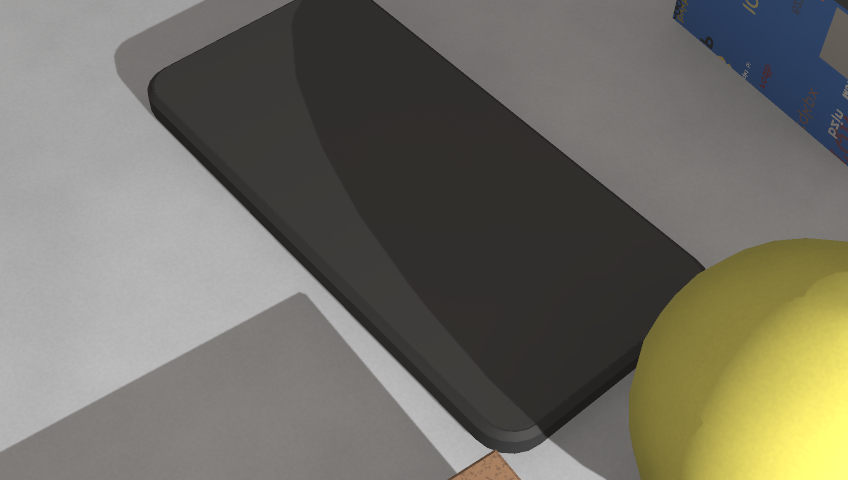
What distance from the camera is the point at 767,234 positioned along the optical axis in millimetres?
295

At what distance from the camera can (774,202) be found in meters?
0.30

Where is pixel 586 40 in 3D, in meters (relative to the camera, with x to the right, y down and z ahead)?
(0.046, -0.056, 0.338)

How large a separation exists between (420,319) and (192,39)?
4.68 inches

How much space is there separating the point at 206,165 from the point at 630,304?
0.11 m

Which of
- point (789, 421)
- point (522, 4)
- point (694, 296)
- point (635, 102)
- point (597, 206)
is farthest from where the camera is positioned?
point (522, 4)

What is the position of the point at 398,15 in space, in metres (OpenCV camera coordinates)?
(-0.007, -0.064, 0.344)

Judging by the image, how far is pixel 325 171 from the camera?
0.29 m

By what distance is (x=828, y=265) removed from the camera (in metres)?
0.21

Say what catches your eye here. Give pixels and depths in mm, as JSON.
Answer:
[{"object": "phone", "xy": [428, 212], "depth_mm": 287}]

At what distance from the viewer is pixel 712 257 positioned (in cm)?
29.1

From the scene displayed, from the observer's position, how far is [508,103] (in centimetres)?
32.2

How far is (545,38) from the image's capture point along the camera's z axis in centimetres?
33.8

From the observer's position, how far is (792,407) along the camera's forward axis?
0.19 meters

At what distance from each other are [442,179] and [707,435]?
0.367 ft

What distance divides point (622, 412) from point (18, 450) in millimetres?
130

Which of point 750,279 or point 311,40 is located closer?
point 750,279

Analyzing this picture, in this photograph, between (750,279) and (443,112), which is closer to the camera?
(750,279)
